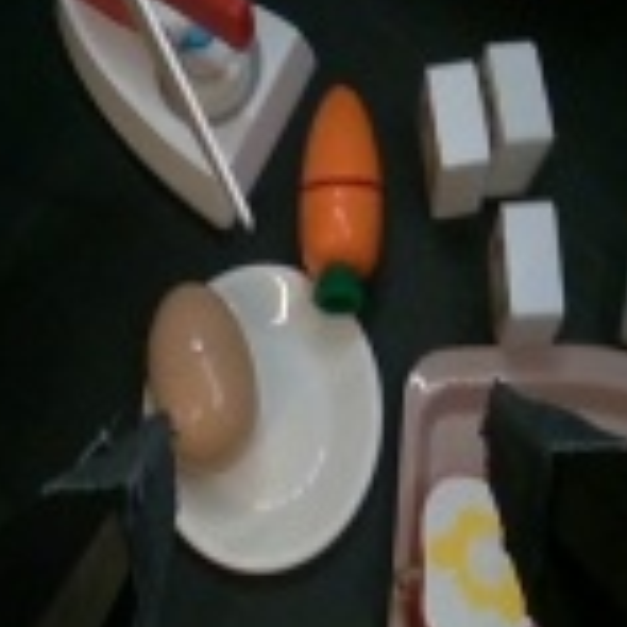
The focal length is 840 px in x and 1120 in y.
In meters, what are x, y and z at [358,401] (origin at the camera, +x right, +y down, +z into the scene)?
(0.019, 0.028, 0.350)

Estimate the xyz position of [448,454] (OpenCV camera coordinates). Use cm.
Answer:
(5.6, 4.4, 34.9)

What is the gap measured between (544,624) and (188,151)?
272 millimetres

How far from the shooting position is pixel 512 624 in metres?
0.304

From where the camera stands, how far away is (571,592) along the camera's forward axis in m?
0.120

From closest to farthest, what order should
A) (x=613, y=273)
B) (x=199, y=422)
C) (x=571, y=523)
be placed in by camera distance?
(x=571, y=523), (x=199, y=422), (x=613, y=273)

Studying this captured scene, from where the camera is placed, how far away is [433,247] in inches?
14.81

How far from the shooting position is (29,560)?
0.094 meters

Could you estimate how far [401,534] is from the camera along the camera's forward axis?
0.330m

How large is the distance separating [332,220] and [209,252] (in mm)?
66

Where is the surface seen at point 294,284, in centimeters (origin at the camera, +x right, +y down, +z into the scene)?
(-0.8, -0.9, 36.6)

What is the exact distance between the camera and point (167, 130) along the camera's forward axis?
367 mm

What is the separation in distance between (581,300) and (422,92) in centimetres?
9.6

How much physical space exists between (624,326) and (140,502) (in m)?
0.275

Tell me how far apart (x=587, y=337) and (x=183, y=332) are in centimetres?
17.1

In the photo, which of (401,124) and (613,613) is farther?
(401,124)

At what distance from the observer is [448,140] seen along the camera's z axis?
345 mm

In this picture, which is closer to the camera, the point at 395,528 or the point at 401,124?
the point at 395,528

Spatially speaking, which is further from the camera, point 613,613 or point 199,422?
point 199,422

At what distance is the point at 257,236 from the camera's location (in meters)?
0.383

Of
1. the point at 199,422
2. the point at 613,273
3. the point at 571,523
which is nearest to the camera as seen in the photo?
the point at 571,523

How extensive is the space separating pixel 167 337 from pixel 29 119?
0.455 ft

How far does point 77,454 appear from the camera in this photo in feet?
1.182
